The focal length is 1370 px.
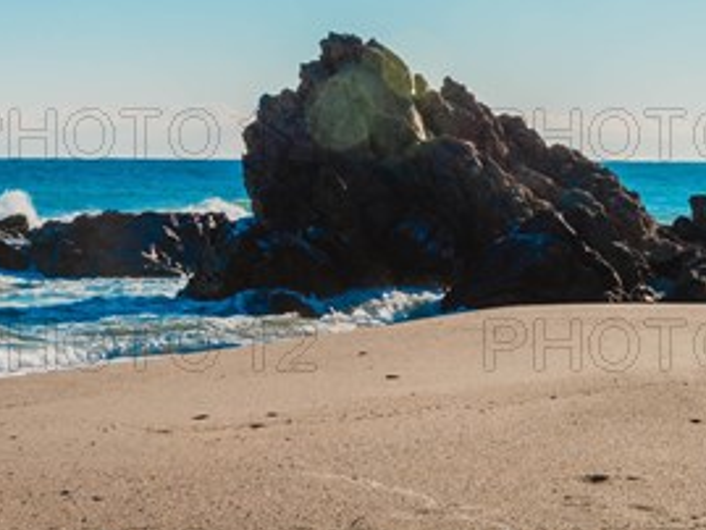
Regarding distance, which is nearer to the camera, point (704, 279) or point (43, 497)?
point (43, 497)

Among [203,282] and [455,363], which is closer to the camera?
[455,363]

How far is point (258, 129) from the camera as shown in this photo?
1234 inches

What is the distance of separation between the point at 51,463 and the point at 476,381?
17.3 ft

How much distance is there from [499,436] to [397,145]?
66.2ft

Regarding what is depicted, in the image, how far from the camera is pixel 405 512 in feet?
26.0

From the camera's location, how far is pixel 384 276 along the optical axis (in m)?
28.5

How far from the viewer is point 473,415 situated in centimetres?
1128

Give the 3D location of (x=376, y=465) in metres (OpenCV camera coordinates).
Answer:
(0.15, 1.34, 9.26)

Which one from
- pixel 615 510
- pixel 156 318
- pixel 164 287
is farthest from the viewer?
pixel 164 287

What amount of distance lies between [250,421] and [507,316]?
9.09m

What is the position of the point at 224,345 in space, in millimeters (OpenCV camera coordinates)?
(-1800, 1120, 19152)

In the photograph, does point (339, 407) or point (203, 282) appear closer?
point (339, 407)

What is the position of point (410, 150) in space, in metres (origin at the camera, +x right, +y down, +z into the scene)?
(1.24, -2.48, 29.98)

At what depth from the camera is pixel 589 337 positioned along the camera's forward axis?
17.3 metres

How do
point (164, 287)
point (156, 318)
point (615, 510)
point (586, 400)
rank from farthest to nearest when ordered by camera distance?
1. point (164, 287)
2. point (156, 318)
3. point (586, 400)
4. point (615, 510)

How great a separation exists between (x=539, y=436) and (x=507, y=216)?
729 inches

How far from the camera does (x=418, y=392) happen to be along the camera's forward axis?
1292 cm

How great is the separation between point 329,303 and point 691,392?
1488 cm

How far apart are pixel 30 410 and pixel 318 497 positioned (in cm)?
467

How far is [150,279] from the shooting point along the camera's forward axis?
33.7 meters

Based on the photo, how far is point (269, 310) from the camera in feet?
84.1

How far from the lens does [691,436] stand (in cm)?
1030
